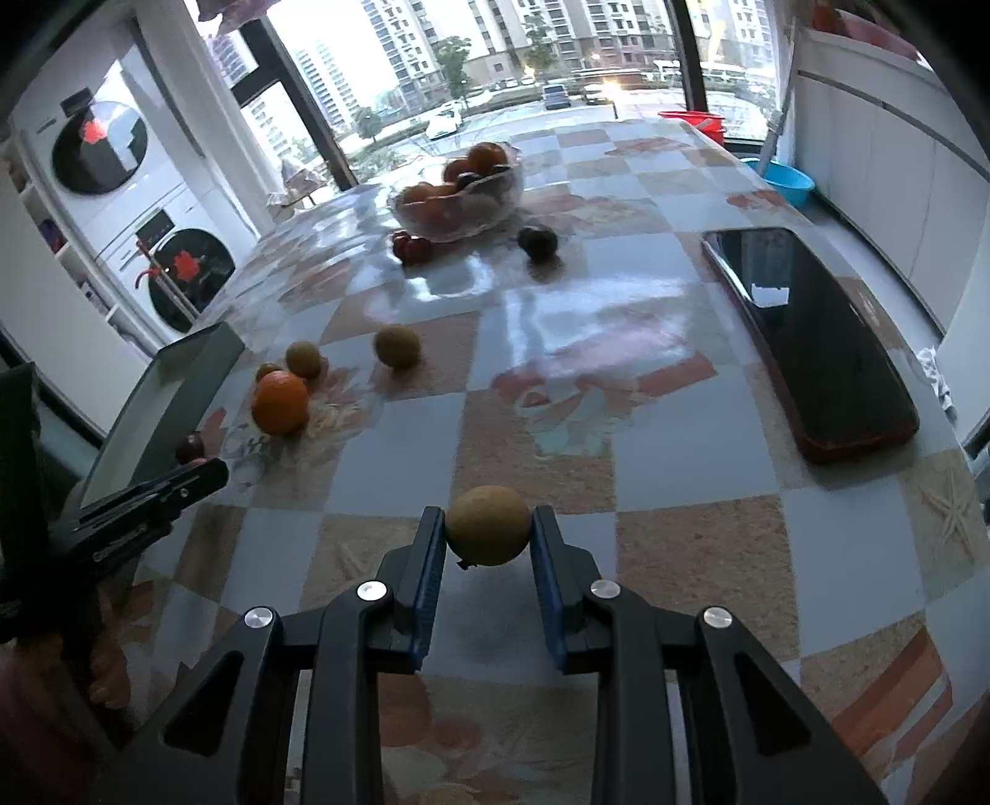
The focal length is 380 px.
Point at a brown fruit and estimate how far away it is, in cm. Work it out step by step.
Position in the image: (489, 521)
Opposite edges: (446, 526), (530, 526)
Apparent span = 530 − 446 = 84 px
Real span ≈ 2.5 cm
Distance = focal length × real span ÷ apparent span = 380 × 2.5 ÷ 84 = 11.3 cm
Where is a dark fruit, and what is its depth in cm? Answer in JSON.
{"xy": [538, 241], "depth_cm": 22.0}
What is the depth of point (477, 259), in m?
0.260
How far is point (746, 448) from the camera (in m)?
0.125
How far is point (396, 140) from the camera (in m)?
2.269
